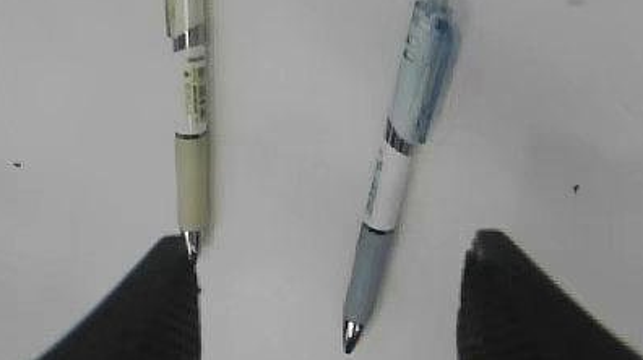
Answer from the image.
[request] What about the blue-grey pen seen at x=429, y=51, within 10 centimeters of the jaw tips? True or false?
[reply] False
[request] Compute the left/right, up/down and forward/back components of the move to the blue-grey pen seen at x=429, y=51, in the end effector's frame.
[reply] Right by 3.8 centimeters, down by 2.6 centimeters, forward by 14.9 centimeters
